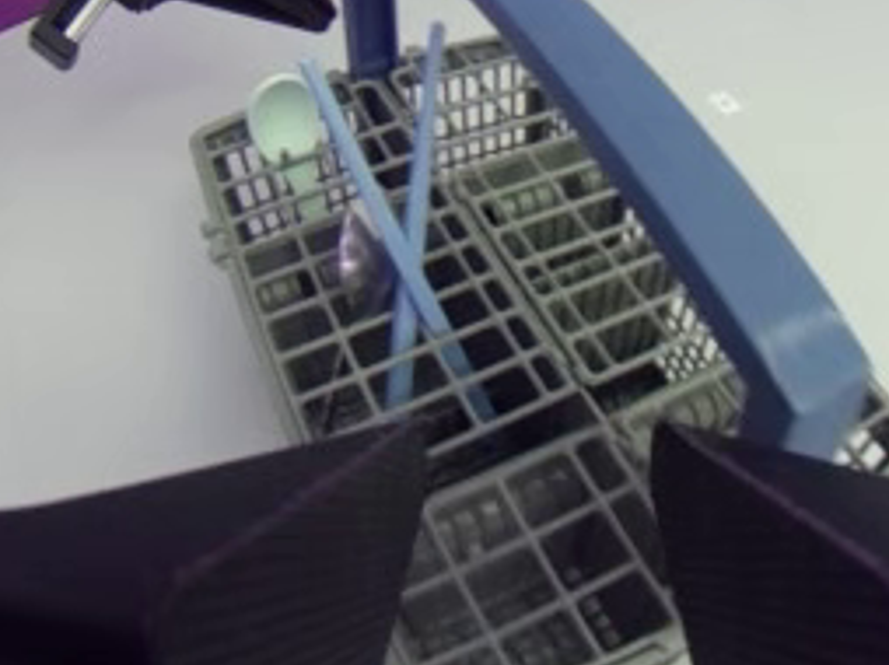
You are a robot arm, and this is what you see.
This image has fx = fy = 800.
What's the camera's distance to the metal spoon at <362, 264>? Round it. 23 cm
